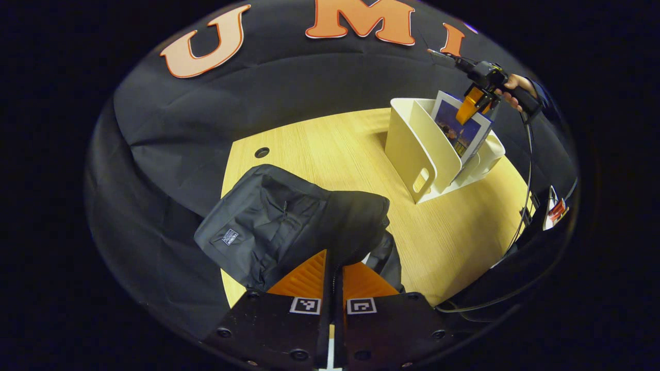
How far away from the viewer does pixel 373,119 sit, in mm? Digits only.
580
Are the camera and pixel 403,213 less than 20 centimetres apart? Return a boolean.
False
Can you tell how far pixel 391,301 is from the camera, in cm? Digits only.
6.0
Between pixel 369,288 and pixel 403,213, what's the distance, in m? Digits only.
0.342
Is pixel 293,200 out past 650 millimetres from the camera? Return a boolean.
False
